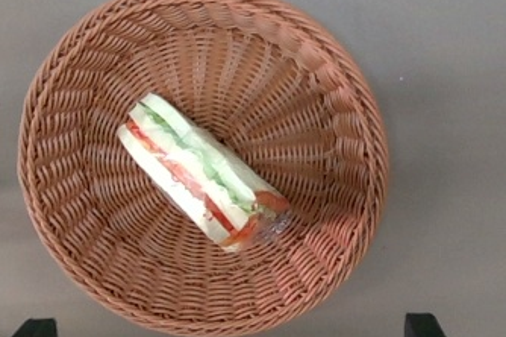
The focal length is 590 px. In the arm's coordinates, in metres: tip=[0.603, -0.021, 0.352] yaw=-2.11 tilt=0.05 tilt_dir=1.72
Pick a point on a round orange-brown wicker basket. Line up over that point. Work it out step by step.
Round orange-brown wicker basket: at (238, 58)
Going straight down, the gripper lands at: (271, 89)
Offset right in the picture ≈ -0.028 m
Offset up in the picture ≈ 0.027 m
Picture right, in the arm's axes = (cos(yaw), sin(yaw)) = (cos(-2.11), sin(-2.11)) = (-0.513, -0.858)
Picture up, in the arm's axes = (-sin(yaw), cos(yaw)) = (0.858, -0.513)
Move = offset right × picture right + offset up × picture up = -0.028 × (-0.513, -0.858) + 0.027 × (0.858, -0.513) = (0.038, 0.010) m
Target = tip + move = (0.603, -0.021) + (0.038, 0.010) = (0.641, -0.011) m
Length of the move = √(0.038² + 0.010²) = 0.039 m
Lined up already (within 0.02 m)? 0.039 ≥ 0.02, so no
